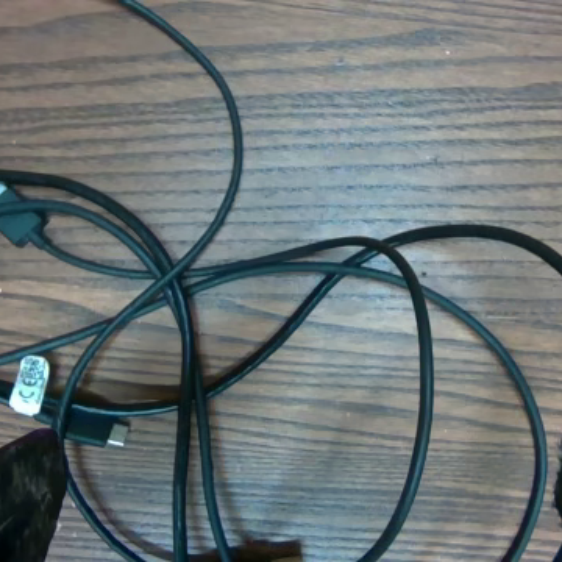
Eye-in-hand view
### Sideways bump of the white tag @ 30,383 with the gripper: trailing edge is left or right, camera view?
right

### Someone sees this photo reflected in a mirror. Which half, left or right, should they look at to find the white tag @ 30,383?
right

